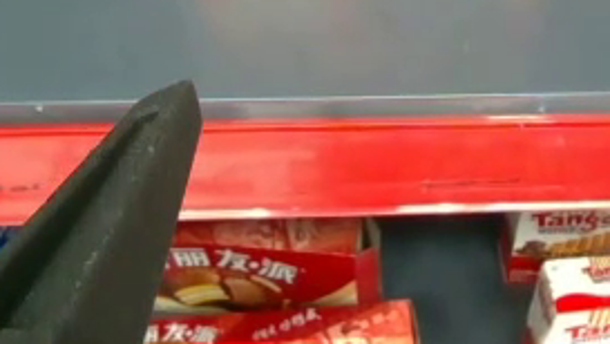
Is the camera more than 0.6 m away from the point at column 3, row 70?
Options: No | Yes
No
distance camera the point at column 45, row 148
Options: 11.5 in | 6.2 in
11.5 in
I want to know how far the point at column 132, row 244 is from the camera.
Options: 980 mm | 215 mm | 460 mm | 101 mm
101 mm
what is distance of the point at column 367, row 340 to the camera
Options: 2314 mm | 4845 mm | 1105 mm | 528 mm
528 mm
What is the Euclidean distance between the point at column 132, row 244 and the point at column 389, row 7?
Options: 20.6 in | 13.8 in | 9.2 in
9.2 in
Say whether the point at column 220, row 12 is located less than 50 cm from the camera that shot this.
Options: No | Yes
Yes
